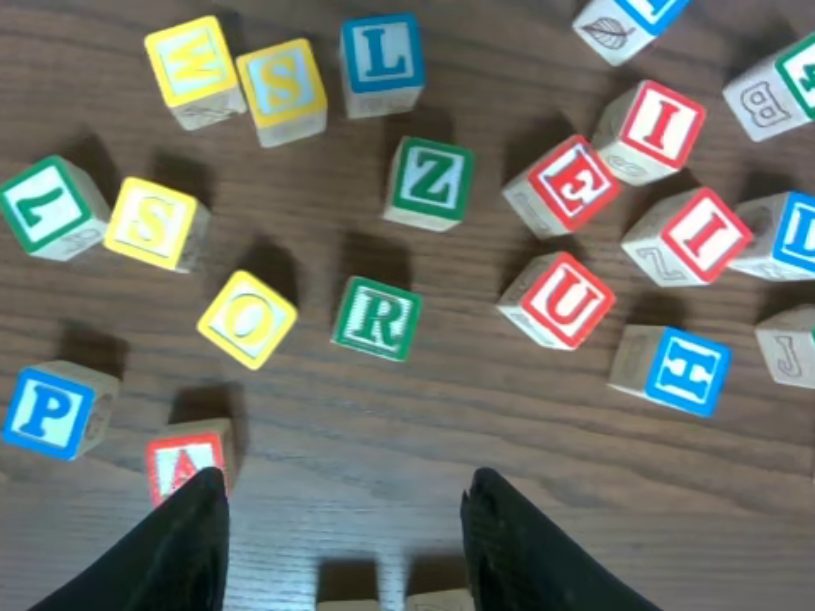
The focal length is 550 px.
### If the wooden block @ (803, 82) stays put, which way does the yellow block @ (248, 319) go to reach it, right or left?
right

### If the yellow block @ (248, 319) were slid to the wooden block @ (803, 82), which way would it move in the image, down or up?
up

